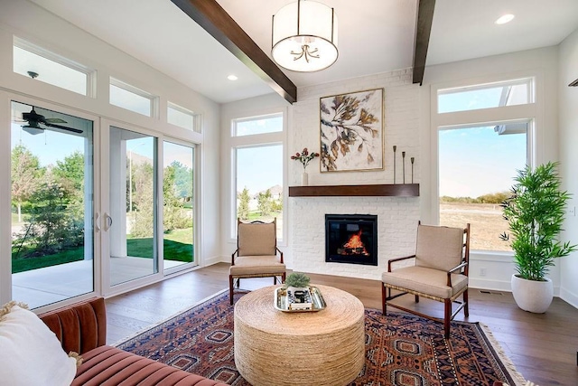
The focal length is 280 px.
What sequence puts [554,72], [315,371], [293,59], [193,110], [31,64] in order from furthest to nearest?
[193,110] > [554,72] > [31,64] > [293,59] > [315,371]

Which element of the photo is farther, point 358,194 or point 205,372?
point 358,194

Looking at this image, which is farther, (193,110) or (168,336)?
(193,110)

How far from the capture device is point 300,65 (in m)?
2.36

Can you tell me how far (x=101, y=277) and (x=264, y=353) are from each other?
2738 mm

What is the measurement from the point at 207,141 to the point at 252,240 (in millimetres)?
2394

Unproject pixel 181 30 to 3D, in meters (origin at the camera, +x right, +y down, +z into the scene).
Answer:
(-1.23, -1.87, 3.18)

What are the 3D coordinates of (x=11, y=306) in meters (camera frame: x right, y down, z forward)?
(-1.26, 0.52, 1.25)

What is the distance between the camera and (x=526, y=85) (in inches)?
146

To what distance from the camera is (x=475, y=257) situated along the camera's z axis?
150 inches

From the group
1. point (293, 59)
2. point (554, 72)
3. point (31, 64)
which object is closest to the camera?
point (293, 59)

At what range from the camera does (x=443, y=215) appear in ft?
13.3

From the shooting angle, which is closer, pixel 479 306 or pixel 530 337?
pixel 530 337

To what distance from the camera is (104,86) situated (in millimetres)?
3445

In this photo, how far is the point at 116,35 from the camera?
3.29 meters

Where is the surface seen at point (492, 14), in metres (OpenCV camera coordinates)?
(2.13, -1.87, 2.88)

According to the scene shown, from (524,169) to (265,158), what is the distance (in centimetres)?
396

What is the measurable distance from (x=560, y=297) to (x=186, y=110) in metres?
6.04

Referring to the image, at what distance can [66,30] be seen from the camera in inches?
120

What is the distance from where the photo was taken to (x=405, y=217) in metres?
4.12

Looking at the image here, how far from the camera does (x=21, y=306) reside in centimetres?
130

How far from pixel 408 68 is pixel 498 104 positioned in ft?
4.30

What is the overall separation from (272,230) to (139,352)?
210 centimetres
